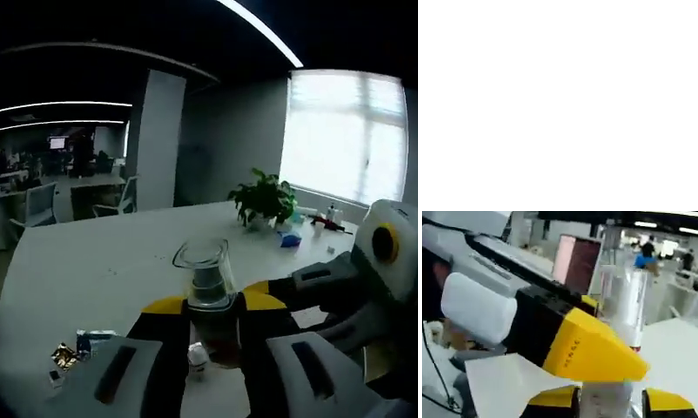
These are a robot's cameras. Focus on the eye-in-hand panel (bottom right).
Question: What distance is the spot at (665, 305) from the camera at?
Options: 163.1 cm | 249.9 cm
Answer: 249.9 cm

Question: depth of the spot at (592, 274)
Options: 41.3 cm | 24.6 cm | 69.3 cm | 14.7 cm
Answer: 69.3 cm

Question: For this image, determine the depth of the spot at (628, 278).
Options: 9.9 cm | 16.6 cm | 5.9 cm | 3.6 cm
Answer: 9.9 cm

Question: the spot at (635, 324) further from lens than the spot at (678, 288)
Options: No | Yes
Answer: No

Question: Could you tell me how far apart the spot at (635, 324) and the spot at (665, 305) really are?
Options: 278.7 cm | 522.7 cm
Answer: 278.7 cm

